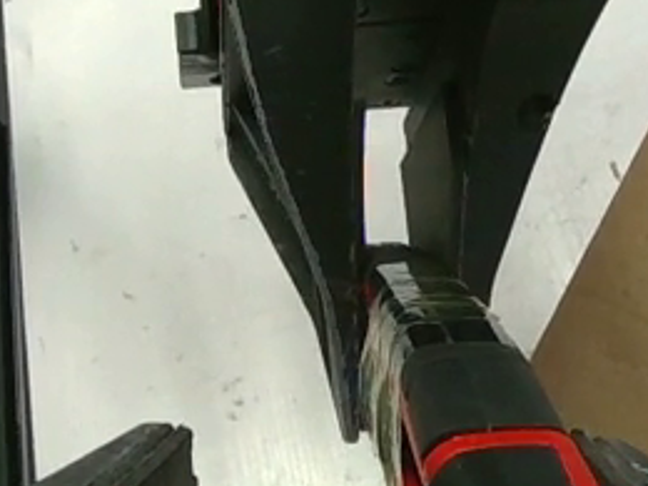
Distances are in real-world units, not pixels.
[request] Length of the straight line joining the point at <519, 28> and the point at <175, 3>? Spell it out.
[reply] fifty-two centimetres
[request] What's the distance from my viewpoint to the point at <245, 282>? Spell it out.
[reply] fifty-five centimetres
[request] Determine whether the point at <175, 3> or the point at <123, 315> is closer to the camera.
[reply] the point at <123, 315>
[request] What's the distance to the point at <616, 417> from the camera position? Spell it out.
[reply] twenty-eight centimetres
